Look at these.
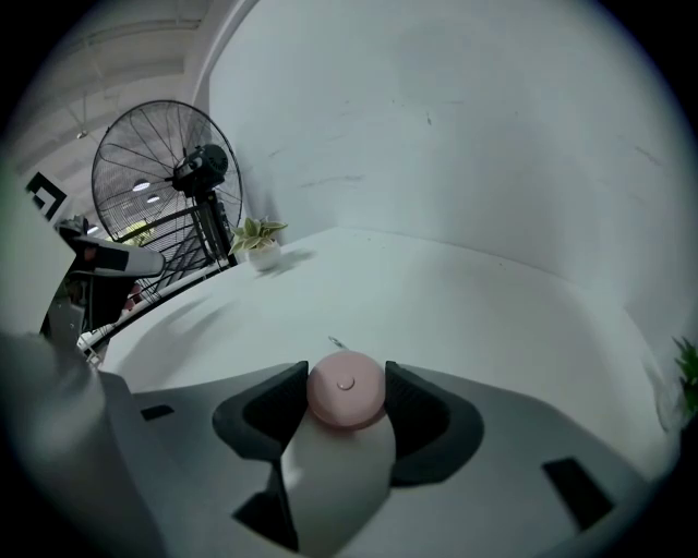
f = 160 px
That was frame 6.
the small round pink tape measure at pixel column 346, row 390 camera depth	93 millimeters
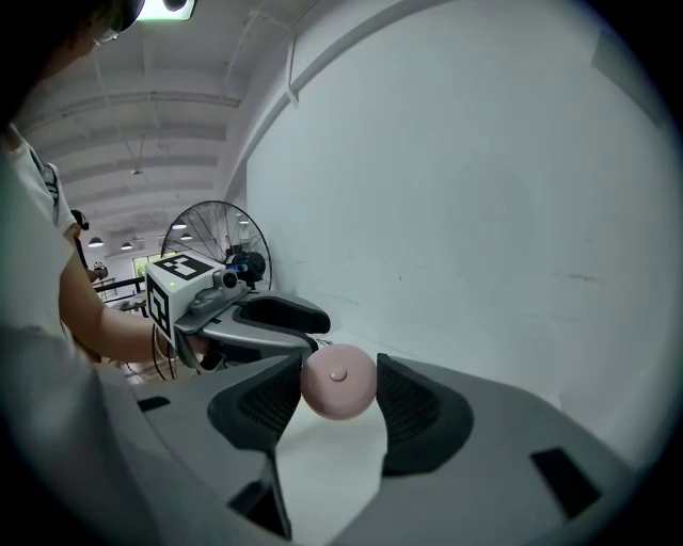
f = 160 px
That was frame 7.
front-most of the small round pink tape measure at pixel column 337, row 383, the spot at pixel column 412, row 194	the small round pink tape measure at pixel column 337, row 383
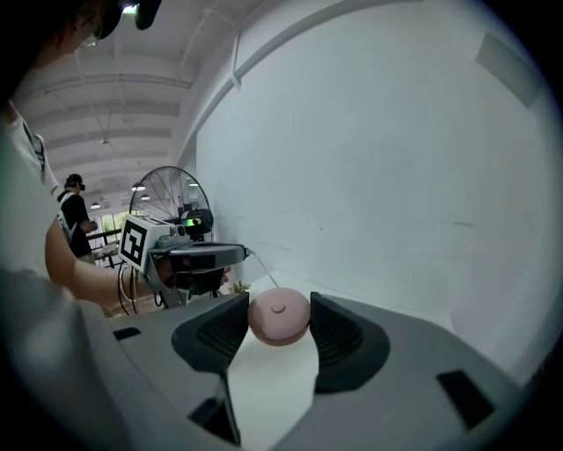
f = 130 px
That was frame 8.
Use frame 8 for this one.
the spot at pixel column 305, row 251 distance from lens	555 millimeters
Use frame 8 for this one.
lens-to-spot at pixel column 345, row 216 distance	423 millimeters
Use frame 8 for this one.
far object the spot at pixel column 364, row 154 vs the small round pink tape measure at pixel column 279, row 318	the spot at pixel column 364, row 154
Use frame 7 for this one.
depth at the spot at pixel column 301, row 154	684 millimeters
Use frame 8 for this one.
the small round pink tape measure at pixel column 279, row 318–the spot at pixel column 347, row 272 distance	440 millimeters
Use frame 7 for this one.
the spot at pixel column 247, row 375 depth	60 millimeters
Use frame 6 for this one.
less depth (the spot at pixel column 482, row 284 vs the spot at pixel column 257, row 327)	the spot at pixel column 257, row 327
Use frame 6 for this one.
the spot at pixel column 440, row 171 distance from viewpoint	262 millimeters
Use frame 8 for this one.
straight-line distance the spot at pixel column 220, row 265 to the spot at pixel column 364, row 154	473 millimeters
